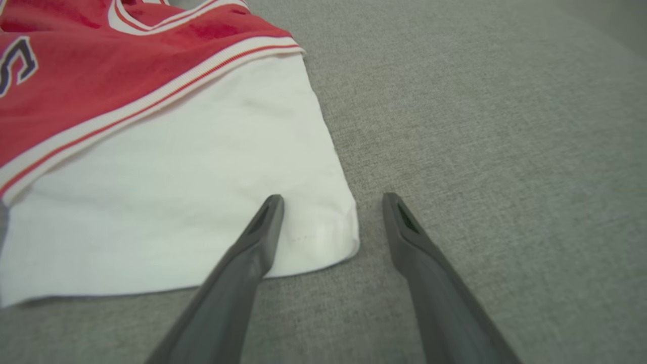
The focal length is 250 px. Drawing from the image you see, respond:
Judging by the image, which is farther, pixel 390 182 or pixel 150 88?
pixel 150 88

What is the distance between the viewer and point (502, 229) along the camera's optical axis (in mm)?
94

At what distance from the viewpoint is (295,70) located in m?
0.140

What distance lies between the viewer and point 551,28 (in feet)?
0.568

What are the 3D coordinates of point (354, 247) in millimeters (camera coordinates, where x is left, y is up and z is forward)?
(-11, -25, 91)

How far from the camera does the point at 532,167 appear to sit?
0.107 metres

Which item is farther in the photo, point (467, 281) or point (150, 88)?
point (150, 88)

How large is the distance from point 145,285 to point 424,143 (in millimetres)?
126

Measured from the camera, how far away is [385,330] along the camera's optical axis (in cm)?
7.9

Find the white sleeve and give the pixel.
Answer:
(323, 238)

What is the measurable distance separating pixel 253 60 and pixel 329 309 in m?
0.129

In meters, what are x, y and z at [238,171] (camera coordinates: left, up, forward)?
(0.037, 0.004, 0.110)

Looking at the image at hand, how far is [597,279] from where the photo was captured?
0.273ft

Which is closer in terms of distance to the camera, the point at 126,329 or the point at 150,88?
the point at 126,329

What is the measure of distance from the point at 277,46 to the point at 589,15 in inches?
10.10

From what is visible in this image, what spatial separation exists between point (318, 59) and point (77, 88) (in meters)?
0.137

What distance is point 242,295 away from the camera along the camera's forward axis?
0.223 ft

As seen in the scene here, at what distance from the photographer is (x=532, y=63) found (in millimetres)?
147
